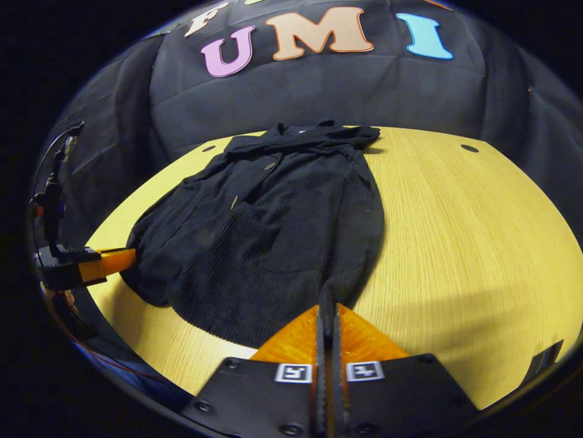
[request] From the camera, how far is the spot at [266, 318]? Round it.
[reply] It's roughly 14 cm from the lens.
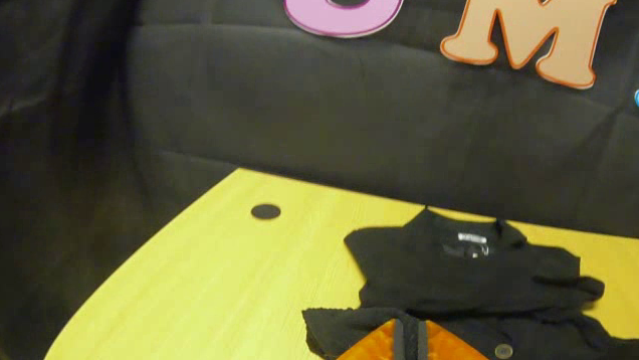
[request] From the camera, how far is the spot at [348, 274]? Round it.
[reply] It's roughly 39 cm from the lens.
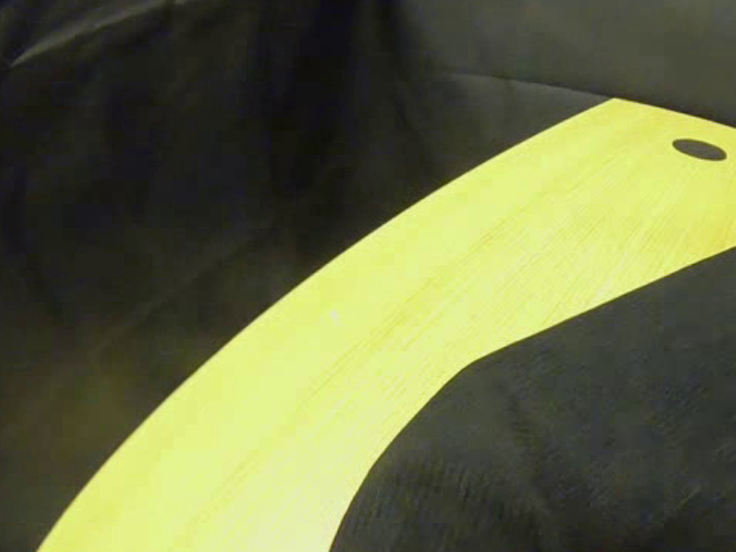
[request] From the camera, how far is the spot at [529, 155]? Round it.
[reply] It's roughly 37 cm from the lens.
